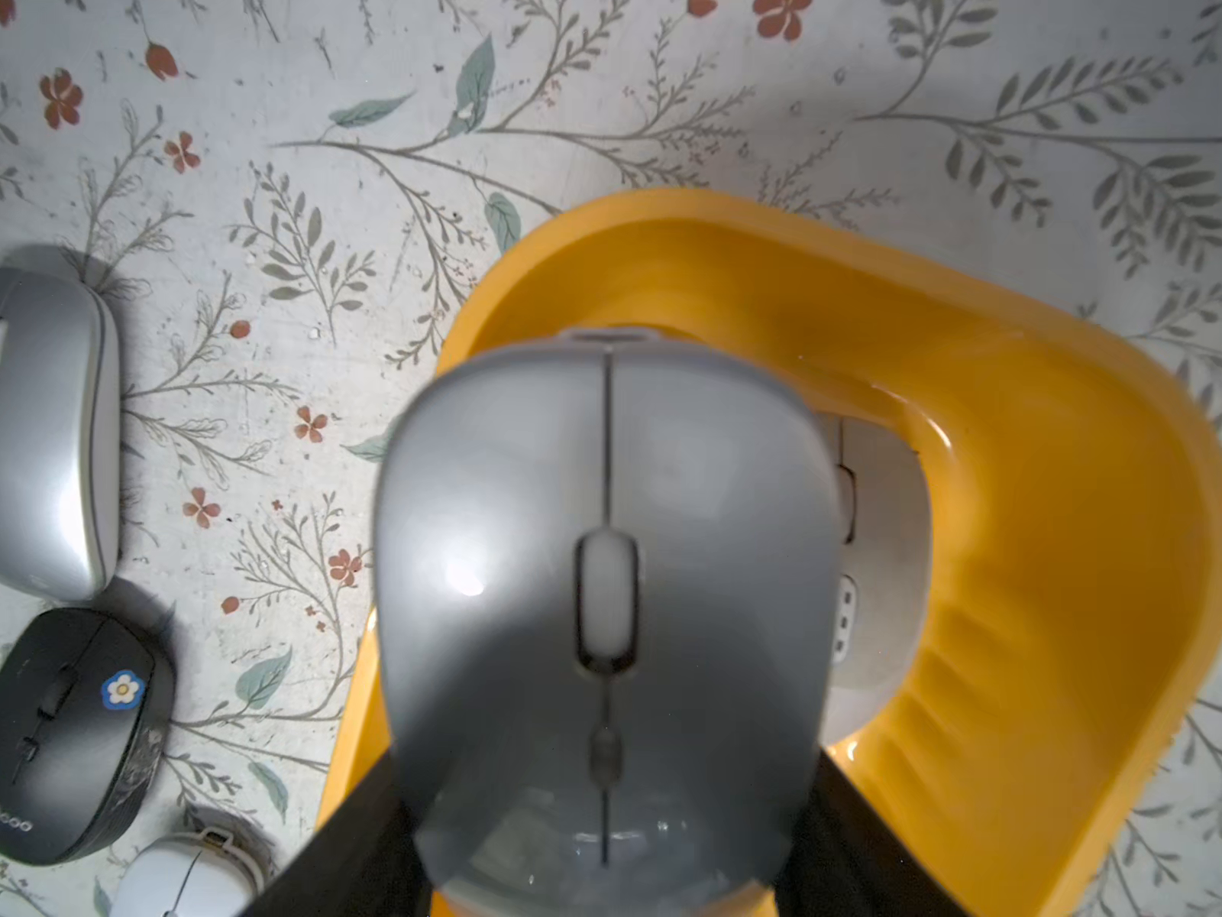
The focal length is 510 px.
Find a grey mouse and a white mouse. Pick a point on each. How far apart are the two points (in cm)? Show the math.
Grey mouse: pixel (24, 383), depth ≈ 16.8 cm
White mouse: pixel (192, 876), depth ≈ 19.9 cm
Difference in the image plane ≈ 17.7 cm
Depth difference = 19.9 - 16.8 = 3.1 cm
Total distance = √(difference in the image plane² + depth difference²) = √(17.7² + 3.1²) = 18.0 cm
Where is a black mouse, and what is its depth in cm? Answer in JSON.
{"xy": [64, 750], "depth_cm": 18.4}
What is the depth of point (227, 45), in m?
0.167
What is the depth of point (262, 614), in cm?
19.8
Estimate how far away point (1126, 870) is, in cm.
18.0
